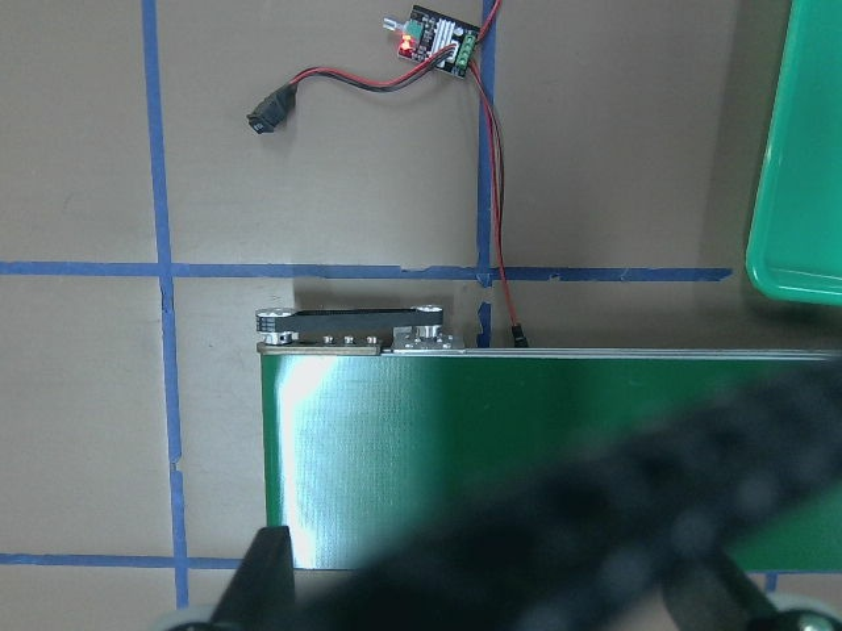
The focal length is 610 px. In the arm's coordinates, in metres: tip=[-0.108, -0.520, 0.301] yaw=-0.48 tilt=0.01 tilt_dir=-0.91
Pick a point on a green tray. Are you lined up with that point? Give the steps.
Green tray: pixel (793, 259)
Where the gripper would land: (445, 365)
Error right in the picture ≈ 0.262 m
Error up in the picture ≈ 0.060 m
Picture right, in the arm's axes = (cos(yaw), sin(yaw)) = (cos(-0.48), sin(-0.48)) = (0.887, -0.462)
Picture up, in the arm's axes = (-sin(yaw), cos(yaw)) = (0.462, 0.887)
Move = error right · picture right + error up · picture up = 0.262 · (0.887, -0.462) + 0.060 · (0.462, 0.887) = (0.260, -0.068) m
New position = tip + move = (-0.108, -0.520) + (0.260, -0.068) = (0.152, -0.588) m
Length of the move = √(0.260² + (-0.068)²) = 0.269 m
Lined up (within 0.02 m)? 0.269 ≥ 0.02, so no
